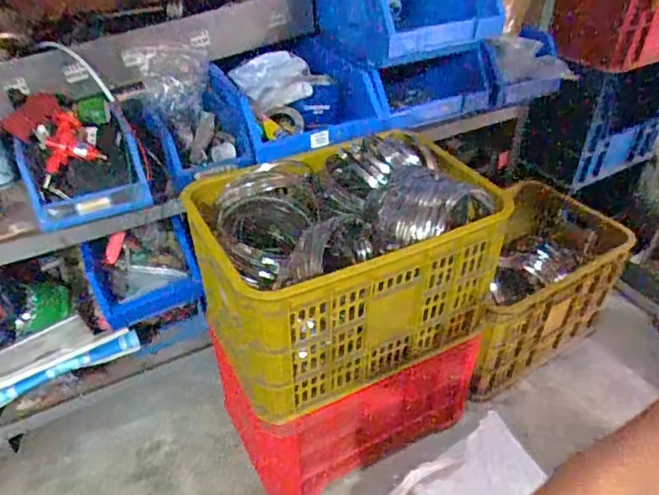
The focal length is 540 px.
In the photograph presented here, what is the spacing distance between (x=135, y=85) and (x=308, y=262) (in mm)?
582

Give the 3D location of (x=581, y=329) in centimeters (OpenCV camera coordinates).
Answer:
(71.9, 23.4, 154.6)

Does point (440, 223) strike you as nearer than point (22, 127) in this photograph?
Yes

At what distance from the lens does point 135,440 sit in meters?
1.30

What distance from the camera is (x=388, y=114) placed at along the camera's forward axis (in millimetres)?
1226

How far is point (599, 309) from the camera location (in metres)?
1.59

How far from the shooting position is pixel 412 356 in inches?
42.65

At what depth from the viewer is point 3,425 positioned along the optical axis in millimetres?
1220

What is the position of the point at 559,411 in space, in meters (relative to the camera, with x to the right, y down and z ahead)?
(0.604, 0.431, 1.421)

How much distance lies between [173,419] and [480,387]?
776 mm

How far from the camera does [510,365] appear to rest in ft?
4.53

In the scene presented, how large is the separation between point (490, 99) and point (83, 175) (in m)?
0.95

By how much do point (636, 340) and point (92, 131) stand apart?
156.6 cm

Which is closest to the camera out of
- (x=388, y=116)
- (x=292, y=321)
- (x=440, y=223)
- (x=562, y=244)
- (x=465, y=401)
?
(x=292, y=321)

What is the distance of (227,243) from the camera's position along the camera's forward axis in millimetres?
913

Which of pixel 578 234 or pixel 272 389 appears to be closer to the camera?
pixel 272 389

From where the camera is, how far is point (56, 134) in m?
1.05

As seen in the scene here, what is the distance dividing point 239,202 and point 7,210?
0.53 m

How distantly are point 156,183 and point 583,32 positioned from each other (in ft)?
3.36

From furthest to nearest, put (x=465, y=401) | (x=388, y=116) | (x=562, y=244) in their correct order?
(x=562, y=244), (x=465, y=401), (x=388, y=116)

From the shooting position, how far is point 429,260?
0.89 m

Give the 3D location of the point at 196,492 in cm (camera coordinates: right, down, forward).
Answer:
(-31.2, 57.6, 127.2)

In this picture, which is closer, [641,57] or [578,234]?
[641,57]
